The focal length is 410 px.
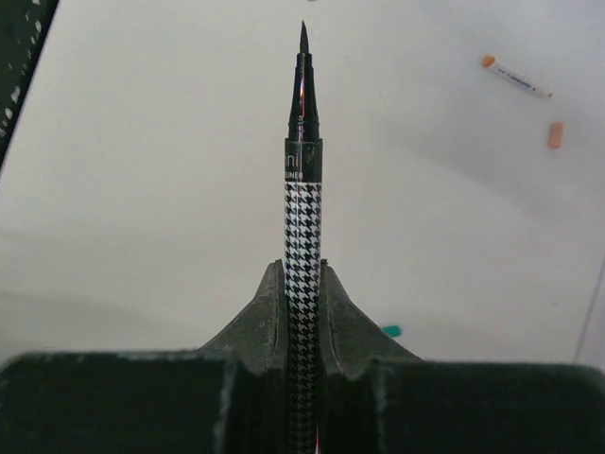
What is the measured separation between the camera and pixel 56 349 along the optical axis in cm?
32.4

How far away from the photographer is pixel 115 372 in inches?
1.33

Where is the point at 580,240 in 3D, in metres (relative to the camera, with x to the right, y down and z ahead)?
(0.377, 0.019, 0.541)

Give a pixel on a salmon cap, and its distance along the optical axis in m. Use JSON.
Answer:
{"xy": [555, 134], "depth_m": 0.501}

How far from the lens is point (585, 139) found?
524 millimetres

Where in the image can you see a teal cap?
[391, 331]

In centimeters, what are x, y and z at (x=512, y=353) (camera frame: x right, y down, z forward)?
(27.0, 16.2, 51.6)

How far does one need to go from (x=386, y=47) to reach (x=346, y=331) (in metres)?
0.380

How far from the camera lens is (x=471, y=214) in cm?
46.5

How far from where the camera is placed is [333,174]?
15.57 inches

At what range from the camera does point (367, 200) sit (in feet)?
1.355

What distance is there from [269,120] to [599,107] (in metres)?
0.457

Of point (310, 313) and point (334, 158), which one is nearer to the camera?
point (310, 313)

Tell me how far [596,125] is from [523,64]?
0.508ft

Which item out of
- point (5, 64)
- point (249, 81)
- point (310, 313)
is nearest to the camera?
point (310, 313)

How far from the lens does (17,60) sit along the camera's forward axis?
292mm

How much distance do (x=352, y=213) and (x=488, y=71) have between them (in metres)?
0.231

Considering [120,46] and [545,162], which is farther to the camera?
[545,162]

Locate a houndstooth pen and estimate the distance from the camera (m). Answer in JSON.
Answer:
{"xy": [302, 203], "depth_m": 0.101}

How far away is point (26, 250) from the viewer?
0.309 metres
